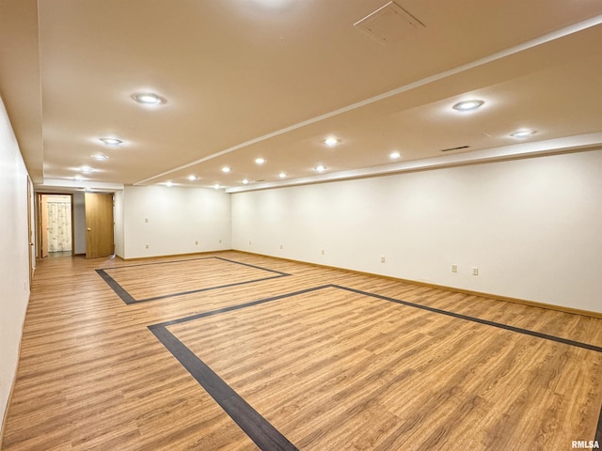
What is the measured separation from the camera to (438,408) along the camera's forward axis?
6.95 ft

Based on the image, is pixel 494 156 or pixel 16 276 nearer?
pixel 16 276

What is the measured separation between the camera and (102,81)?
83.7 inches

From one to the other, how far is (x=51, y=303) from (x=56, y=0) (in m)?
4.85

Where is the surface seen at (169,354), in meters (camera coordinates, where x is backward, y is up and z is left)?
(-2.92, -1.30, 1.32)

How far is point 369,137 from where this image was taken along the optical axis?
3.76m

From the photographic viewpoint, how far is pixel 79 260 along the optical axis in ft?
28.9

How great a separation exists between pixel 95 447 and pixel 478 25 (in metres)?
3.21

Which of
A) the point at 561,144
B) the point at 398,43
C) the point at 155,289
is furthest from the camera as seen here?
the point at 155,289

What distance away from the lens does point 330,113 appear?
109 inches

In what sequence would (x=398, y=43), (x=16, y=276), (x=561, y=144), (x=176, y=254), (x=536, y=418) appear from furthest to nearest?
(x=176, y=254), (x=561, y=144), (x=16, y=276), (x=536, y=418), (x=398, y=43)

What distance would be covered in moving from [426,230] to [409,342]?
3.09 metres

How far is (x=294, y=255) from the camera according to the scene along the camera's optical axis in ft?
28.5

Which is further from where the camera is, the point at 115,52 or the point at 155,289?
the point at 155,289

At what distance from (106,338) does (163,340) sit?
25.7 inches

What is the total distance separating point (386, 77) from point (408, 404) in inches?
94.5

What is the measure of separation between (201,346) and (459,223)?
470cm

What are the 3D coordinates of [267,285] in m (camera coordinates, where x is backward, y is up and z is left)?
(-5.80, -1.19, 0.67)

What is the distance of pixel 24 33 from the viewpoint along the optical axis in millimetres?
1337

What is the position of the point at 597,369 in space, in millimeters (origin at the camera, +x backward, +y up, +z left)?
(-2645, -1313, -2699)

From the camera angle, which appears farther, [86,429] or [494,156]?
[494,156]

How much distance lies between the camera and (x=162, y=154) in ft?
15.4

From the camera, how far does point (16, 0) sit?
1.11 m
